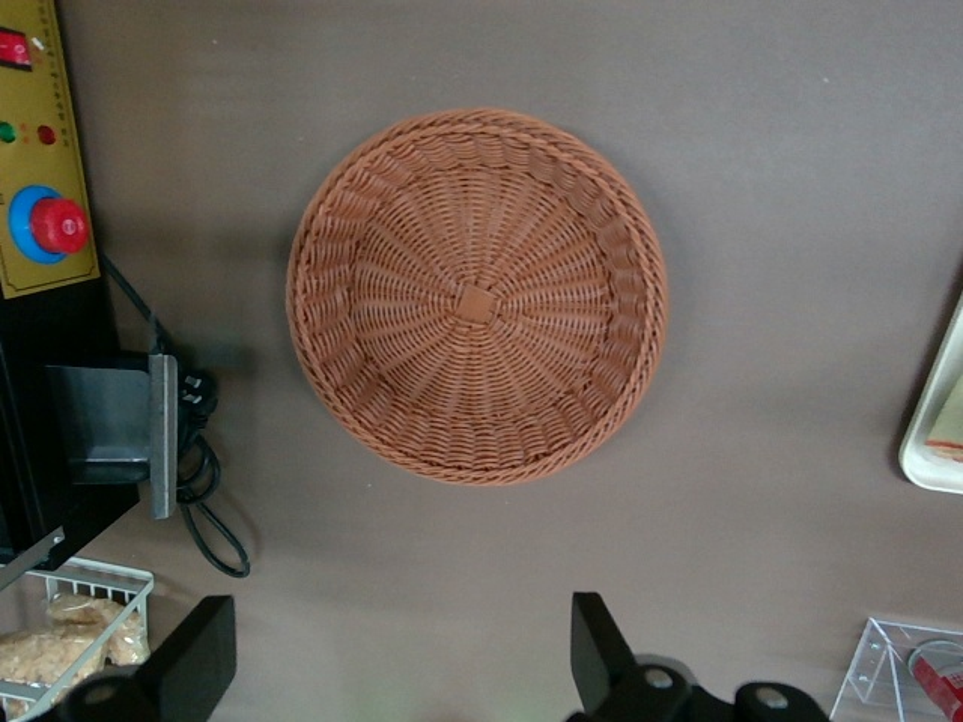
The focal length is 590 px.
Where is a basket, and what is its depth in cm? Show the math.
Pixel: (479, 297)
Endpoints: (288, 297), (665, 297)
Apparent size = 665 - 288 = 377 px
Actual size ≈ 28.7 cm
Depth = focal length · actual size / apparent size = 590 · 28.7 / 377 = 44.9 cm
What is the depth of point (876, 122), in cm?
42.9
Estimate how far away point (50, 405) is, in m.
0.469
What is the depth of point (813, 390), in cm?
49.8
